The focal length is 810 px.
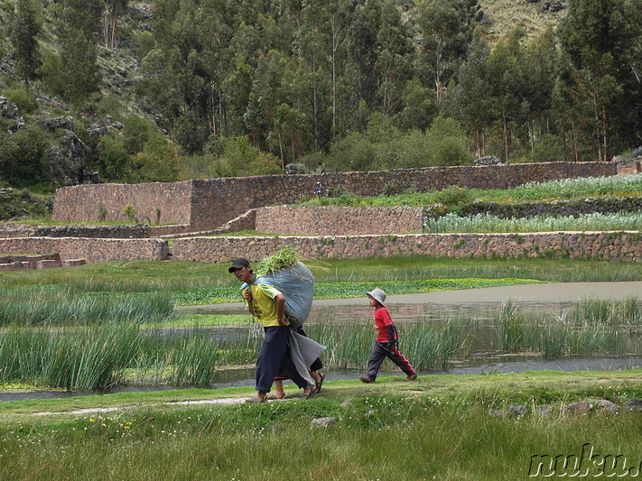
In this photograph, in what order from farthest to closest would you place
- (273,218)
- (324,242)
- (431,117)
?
(431,117) → (273,218) → (324,242)

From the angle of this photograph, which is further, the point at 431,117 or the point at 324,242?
the point at 431,117

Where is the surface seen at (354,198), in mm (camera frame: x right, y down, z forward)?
(1887, -2396, 45919)

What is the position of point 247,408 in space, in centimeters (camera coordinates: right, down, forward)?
(-81, 186, 900)

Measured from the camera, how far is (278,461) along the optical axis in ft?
23.8

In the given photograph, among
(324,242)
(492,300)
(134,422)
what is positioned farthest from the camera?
(324,242)

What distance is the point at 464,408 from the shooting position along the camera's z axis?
344 inches

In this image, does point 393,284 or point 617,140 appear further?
point 617,140

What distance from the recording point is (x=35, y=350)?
12.9 metres

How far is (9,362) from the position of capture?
41.9ft

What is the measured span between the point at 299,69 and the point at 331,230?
40.7 metres

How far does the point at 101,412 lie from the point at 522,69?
67012mm

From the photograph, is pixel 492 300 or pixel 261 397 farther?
pixel 492 300

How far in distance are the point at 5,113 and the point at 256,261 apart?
41227 mm

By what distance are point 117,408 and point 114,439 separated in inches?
60.4

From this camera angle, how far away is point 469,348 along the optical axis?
15109mm

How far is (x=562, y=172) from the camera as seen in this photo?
49.0 m

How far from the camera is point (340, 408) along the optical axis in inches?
353

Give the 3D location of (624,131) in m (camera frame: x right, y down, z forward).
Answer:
(22.19, -7.99, 59.28)

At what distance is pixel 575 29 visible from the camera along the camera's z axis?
59.6 m

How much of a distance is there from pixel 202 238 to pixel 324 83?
4218cm

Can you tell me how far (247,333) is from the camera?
17.2 m

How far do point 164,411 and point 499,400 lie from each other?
12.2ft
